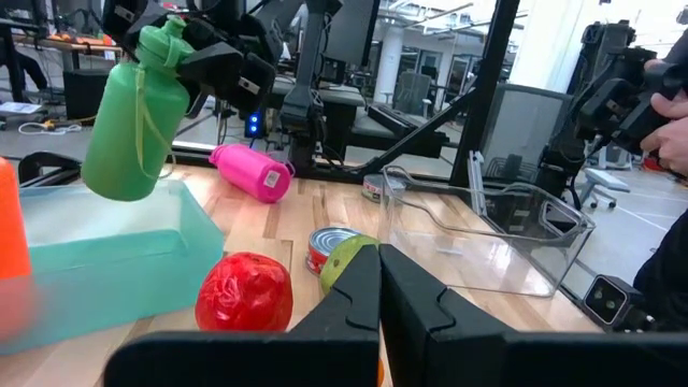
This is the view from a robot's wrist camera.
Comparing pixel (513,88) with pixel (564,30), the object at greater depth is pixel (564,30).
Comparing pixel (317,339) with pixel (137,252), the object at greater depth is pixel (137,252).
Comparing pixel (357,130) with pixel (624,234), the object at greater depth is pixel (624,234).
In this image, the depth of pixel (318,194) is roughly 0.677m.
The estimated distance from pixel (317,339) to pixel (318,194) is 0.644m.
distance from pixel (357,130) to pixel (137,252) is roughly 0.823m
